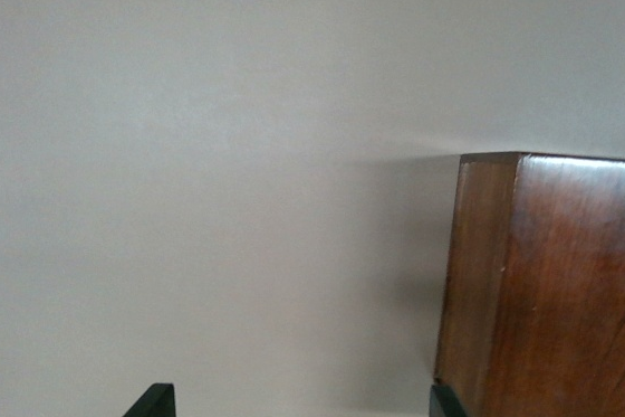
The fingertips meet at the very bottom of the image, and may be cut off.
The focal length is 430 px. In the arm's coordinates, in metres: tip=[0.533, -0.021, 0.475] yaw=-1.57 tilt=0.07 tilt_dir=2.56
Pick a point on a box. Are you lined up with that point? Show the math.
Box: pixel (571, 307)
Where the gripper would land: (336, 237)
Offset right in the picture ≈ 0.238 m
Offset up in the picture ≈ -0.043 m
Picture right, in the arm's axes = (cos(yaw), sin(yaw)) = (cos(-1.57), sin(-1.57)) = (0.001, -1.000)
Picture up, in the arm's axes = (-sin(yaw), cos(yaw)) = (1.000, 0.001)
Move = offset right × picture right + offset up × picture up = 0.238 × (0.001, -1.000) + (-0.043) × (1.000, 0.001) = (-0.043, -0.238) m
Goal = tip + move = (0.533, -0.021) + (-0.043, -0.238) = (0.490, -0.259) m
Length of the move = √((-0.043)² + (-0.238)²) = 0.242 m
Lined up (within 0.02 m)? 0.242 ≥ 0.02, so no
